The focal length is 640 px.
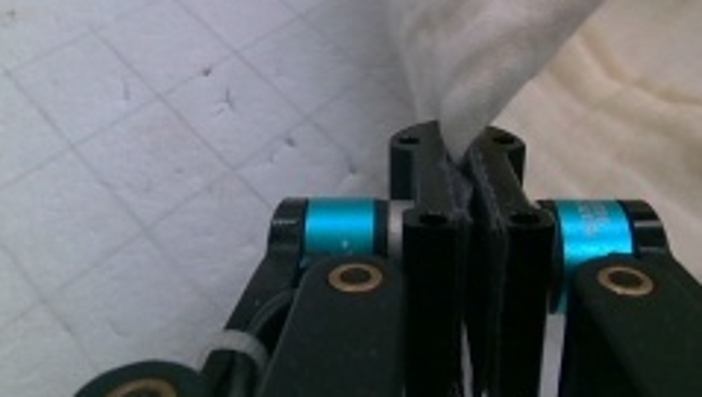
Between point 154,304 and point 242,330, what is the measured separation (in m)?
0.05

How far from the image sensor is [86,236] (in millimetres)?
118

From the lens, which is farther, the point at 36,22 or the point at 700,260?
the point at 36,22

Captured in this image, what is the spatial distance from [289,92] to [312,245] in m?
0.06

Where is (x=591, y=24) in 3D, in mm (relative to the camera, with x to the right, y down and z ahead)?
(65, -46, 164)

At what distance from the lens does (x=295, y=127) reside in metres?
0.14

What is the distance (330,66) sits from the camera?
146mm

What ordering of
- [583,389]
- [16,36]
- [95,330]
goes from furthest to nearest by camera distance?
[16,36], [95,330], [583,389]

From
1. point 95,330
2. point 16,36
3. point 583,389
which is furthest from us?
point 16,36

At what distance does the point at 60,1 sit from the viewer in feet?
0.48

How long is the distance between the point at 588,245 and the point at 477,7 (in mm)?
42

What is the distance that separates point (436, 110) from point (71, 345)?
0.07 metres

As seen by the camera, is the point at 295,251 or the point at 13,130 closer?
the point at 295,251

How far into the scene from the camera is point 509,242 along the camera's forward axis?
76 millimetres

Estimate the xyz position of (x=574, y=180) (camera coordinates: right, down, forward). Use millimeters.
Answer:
(45, -4, 126)

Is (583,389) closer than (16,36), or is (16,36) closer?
(583,389)

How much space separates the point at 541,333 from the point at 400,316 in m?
0.02

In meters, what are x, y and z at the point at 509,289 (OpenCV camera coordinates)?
(0.019, 0.011, 0.077)

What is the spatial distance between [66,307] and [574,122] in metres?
0.11

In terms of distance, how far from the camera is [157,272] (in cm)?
11.6

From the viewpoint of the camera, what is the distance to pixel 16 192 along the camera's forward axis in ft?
0.40

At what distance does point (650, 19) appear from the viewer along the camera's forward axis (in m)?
0.17

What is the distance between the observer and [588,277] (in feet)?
0.24
